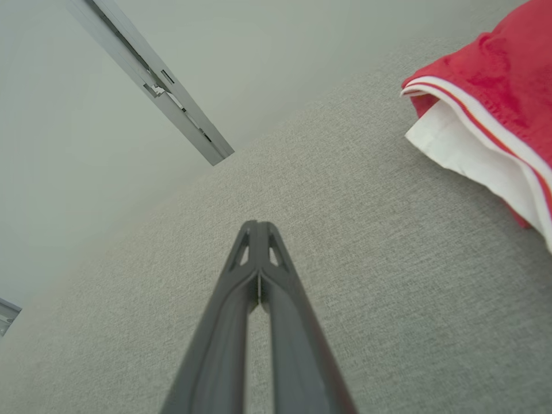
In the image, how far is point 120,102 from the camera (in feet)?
2.03

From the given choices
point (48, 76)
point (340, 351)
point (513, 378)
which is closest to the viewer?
point (513, 378)

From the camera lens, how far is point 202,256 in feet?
0.96

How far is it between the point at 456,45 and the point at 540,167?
216mm

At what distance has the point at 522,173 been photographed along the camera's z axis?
5.84 inches

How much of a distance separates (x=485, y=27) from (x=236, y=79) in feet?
1.55

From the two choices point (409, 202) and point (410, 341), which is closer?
point (410, 341)

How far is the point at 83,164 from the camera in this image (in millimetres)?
683

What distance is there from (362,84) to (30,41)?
65.5 centimetres

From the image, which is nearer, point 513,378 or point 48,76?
point 513,378

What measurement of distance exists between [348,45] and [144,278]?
24.12 inches

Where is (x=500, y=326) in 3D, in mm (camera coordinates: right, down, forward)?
(100, 54, 134)

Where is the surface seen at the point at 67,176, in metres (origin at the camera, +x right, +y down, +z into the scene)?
(-0.546, -0.080, 0.692)

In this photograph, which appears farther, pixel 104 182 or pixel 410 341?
pixel 104 182

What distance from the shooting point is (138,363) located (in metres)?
0.24

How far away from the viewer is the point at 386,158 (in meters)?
0.24

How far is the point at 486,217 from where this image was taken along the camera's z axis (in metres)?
0.17

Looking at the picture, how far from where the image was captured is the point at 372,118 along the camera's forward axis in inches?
11.10

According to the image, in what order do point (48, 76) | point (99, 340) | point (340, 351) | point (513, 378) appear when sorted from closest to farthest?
point (513, 378) → point (340, 351) → point (99, 340) → point (48, 76)

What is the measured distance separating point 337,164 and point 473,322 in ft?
0.52

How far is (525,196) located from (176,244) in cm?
31.8

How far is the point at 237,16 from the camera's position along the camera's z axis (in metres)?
0.57

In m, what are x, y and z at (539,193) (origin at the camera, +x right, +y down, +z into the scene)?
(0.119, -0.006, 0.136)
